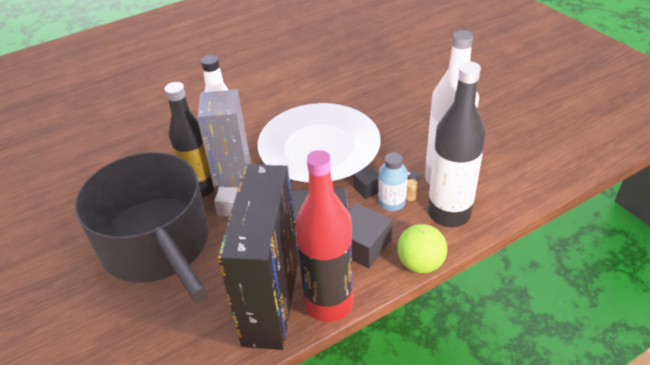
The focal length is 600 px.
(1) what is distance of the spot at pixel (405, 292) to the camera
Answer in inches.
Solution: 37.1
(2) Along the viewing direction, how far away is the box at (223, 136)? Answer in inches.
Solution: 39.9
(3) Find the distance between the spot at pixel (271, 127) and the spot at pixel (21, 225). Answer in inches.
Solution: 20.1
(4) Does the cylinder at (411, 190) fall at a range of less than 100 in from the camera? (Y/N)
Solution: Y
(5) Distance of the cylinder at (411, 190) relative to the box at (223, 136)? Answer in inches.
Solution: 13.6
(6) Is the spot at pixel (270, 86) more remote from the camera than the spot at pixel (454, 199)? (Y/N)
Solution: Y
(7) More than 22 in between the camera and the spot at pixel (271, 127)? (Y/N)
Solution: Y
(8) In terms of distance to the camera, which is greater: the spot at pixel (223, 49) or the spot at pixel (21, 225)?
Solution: spot at pixel (223, 49)
